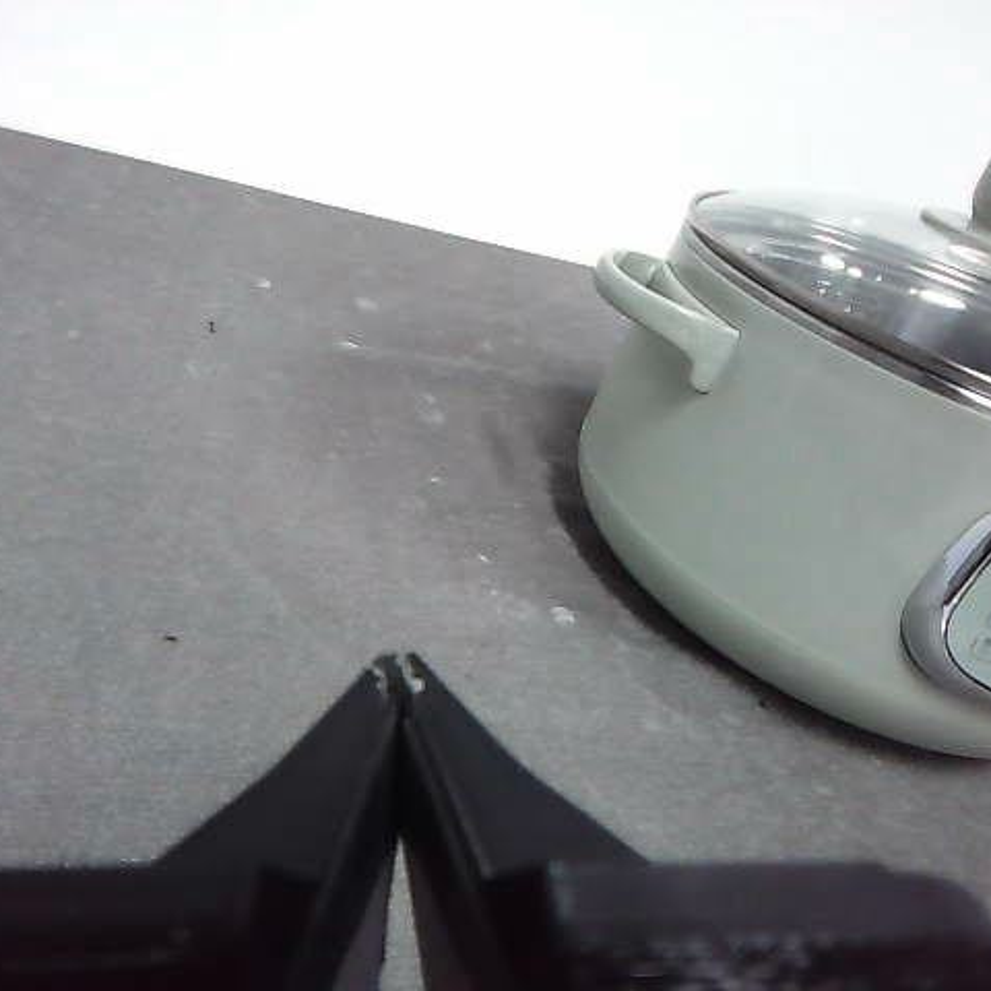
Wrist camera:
How far would the fingers have to move in a straight line to touch the pot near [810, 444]?
A. 226 mm
B. 436 mm
A
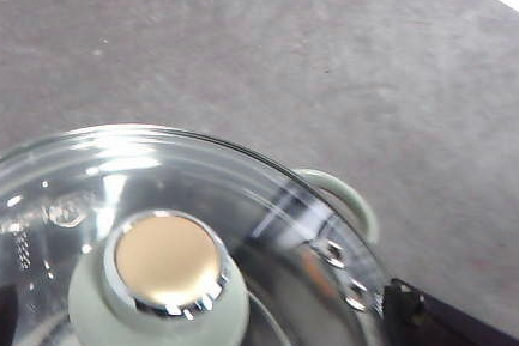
How far would the fingers have to move in a straight line to touch the lid?
A. 181 mm
B. 18 mm
C. 39 mm
D. 84 mm
D
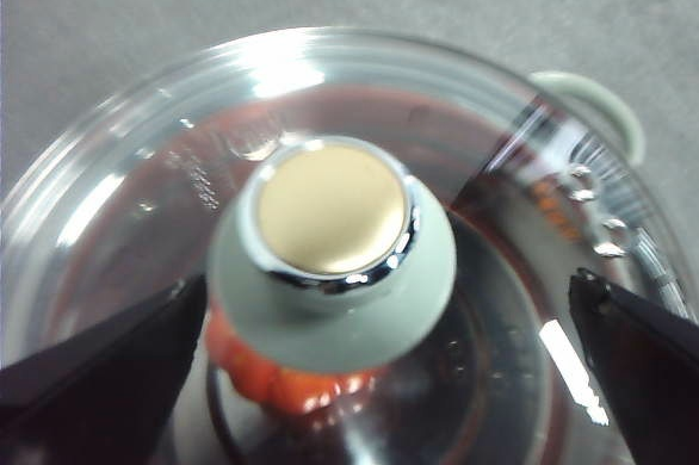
How far would the fingers have to move in a straight line to touch the lid near [115, 215]?
A. 46 mm
B. 240 mm
C. 139 mm
D. 80 mm
C
